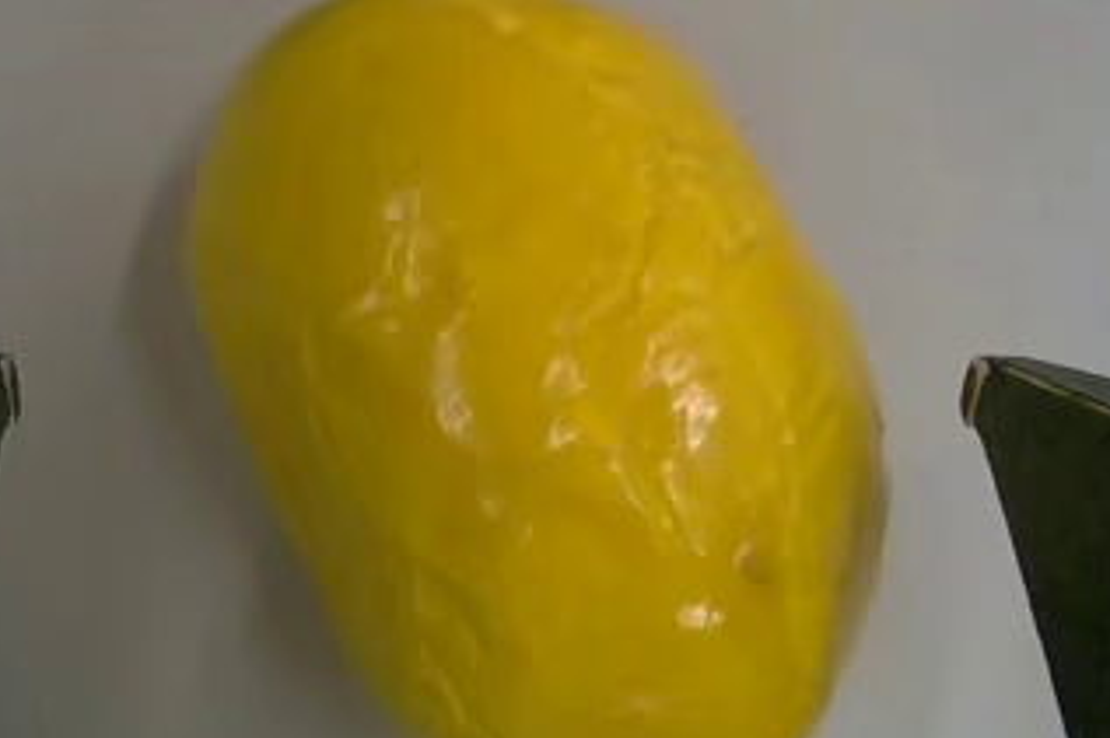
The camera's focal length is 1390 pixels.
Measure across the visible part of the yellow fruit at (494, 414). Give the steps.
Physical size ≈ 4.5 cm
Edge pixels: (285, 519), (811, 256)
Size in the image = √((811 - 285)² + (519 - 256)²) = 588 px
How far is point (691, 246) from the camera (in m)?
0.099
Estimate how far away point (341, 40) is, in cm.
11.1
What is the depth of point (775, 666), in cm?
9.4
